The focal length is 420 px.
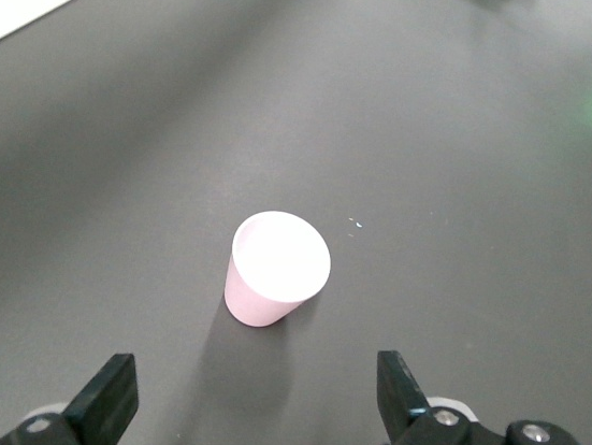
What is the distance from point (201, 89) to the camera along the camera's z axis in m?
0.50

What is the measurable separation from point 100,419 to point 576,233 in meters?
0.66

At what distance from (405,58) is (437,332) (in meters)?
0.49

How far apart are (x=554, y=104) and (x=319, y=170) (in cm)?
59.5

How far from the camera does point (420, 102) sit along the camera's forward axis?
648 millimetres

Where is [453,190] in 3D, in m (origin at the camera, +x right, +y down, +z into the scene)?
(0.207, -0.042, 0.553)

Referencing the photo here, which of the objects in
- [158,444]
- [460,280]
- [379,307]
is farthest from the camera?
[460,280]

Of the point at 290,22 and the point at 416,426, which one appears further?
the point at 290,22

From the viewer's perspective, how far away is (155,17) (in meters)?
0.55

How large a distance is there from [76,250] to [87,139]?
0.13 metres

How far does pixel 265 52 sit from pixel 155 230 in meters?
0.34

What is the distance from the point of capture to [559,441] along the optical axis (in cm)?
9.5

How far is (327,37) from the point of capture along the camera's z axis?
66.6 centimetres

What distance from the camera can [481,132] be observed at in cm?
66.0

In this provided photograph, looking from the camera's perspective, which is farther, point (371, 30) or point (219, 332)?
point (371, 30)

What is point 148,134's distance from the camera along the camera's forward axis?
0.43 meters

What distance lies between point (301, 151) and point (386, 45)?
1.124 feet

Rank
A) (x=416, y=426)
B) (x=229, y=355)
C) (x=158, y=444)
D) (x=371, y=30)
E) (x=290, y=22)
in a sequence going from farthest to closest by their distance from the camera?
(x=371, y=30), (x=290, y=22), (x=229, y=355), (x=158, y=444), (x=416, y=426)

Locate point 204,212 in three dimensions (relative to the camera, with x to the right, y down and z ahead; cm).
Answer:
(-8.9, -1.0, 40.3)

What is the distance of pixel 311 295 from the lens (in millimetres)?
292

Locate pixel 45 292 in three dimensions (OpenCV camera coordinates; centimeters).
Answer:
(-19.2, 5.4, 31.2)

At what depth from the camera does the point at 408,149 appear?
570 millimetres

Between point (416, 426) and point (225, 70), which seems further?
point (225, 70)
